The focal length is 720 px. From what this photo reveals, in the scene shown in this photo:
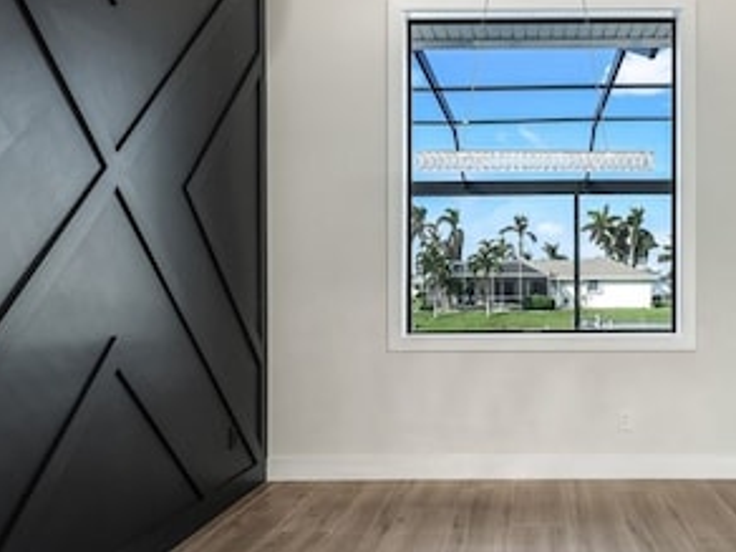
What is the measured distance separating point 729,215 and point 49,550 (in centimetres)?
389

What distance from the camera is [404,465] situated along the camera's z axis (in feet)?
15.2

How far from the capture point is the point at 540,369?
4502mm

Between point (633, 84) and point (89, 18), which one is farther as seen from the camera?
point (633, 84)

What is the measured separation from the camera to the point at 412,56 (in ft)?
16.0

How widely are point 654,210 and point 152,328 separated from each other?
311cm

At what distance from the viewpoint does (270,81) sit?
4.87 m

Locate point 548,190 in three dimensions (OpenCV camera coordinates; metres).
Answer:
(1.25, -0.59, 4.78)

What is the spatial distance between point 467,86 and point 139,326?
9.07 ft

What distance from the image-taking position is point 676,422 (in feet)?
14.0

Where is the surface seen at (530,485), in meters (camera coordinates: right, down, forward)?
(1.02, 1.30, 4.33)

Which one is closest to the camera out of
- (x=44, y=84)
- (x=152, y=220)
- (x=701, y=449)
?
(x=44, y=84)

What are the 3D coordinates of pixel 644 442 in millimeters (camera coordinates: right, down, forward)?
(1765, 1071, 4309)

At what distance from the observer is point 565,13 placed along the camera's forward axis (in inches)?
178

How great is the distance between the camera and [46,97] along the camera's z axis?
9.20 ft

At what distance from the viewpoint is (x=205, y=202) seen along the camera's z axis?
13.4 ft

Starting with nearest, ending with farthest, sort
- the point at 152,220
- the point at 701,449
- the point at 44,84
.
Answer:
the point at 44,84 < the point at 152,220 < the point at 701,449

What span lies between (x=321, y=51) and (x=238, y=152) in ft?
3.02

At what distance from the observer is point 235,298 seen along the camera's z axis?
440 centimetres

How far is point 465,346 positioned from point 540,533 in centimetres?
144

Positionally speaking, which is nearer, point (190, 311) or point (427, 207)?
point (190, 311)

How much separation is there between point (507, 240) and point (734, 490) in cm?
218

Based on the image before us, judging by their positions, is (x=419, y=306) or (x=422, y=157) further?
(x=419, y=306)
